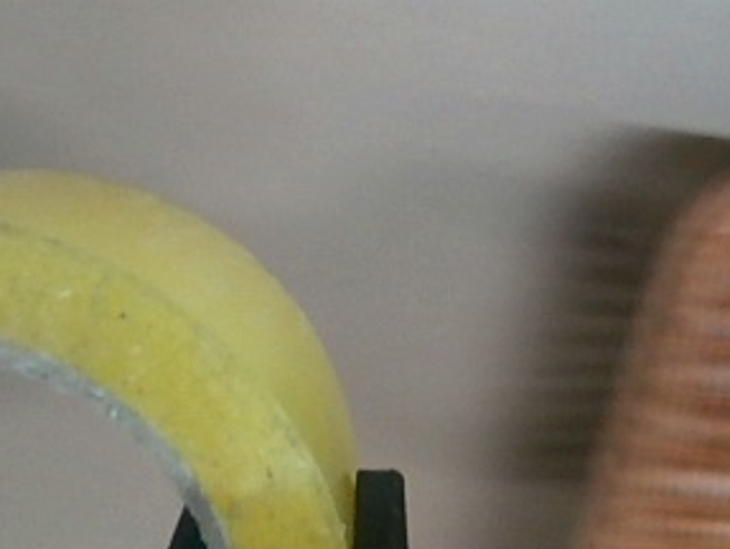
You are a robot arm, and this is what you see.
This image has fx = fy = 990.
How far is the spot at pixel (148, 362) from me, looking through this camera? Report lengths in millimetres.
119mm
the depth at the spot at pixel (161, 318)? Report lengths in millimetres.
118mm
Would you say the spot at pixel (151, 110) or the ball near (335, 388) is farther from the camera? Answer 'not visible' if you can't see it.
not visible
